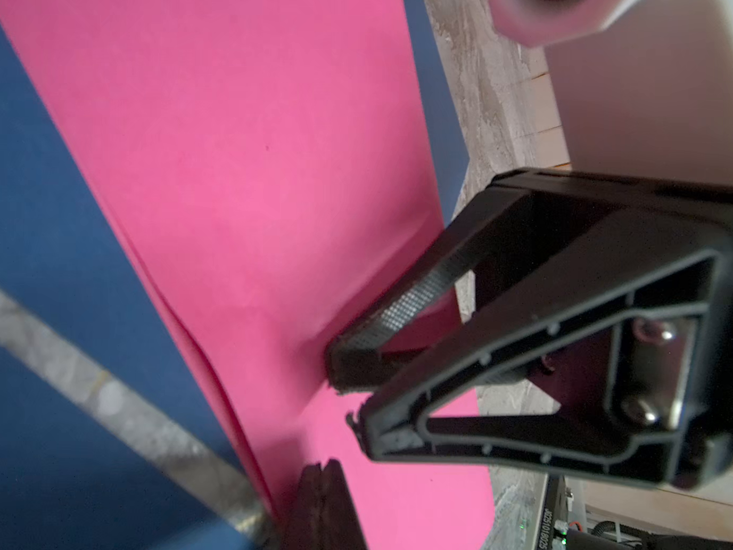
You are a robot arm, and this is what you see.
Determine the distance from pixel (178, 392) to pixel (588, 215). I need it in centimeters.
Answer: Around 10.8 cm, point to point.
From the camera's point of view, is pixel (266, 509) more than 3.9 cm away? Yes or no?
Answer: yes
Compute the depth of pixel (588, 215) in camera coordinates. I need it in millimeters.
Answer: Roughly 102 mm from the viewpoint.
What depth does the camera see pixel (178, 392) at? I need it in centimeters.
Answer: I'd estimate 6.8 cm.
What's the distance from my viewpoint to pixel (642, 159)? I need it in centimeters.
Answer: I'd say 10.3 cm.
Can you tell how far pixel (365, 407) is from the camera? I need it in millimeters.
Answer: About 80 mm.
